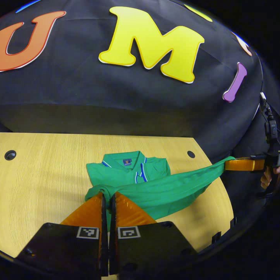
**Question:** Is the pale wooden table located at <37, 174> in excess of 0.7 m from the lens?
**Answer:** no

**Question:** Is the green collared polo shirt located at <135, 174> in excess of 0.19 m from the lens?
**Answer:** yes

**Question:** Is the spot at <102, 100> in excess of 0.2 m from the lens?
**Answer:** yes

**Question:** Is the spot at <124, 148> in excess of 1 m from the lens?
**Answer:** no

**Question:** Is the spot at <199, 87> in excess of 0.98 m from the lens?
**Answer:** no

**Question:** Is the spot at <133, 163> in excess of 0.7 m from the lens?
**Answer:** no

